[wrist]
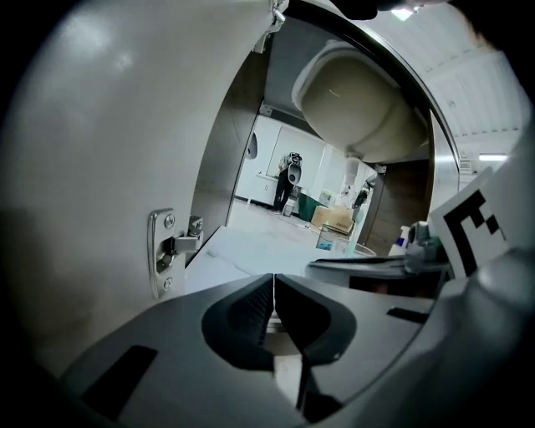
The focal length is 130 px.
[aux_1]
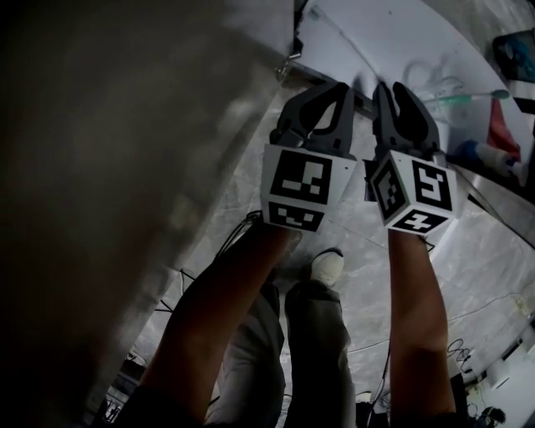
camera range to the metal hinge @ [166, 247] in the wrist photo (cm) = 7.9
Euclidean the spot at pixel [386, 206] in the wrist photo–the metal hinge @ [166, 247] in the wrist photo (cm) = 83.8
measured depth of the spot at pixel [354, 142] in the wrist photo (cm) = 32.6
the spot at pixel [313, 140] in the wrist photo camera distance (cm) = 361.4
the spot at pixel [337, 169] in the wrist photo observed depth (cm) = 380.9
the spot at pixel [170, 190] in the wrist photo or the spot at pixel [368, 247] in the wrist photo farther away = spot at pixel [368, 247] in the wrist photo
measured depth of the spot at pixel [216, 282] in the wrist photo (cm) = 16.2
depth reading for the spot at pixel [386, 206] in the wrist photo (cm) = 53.4
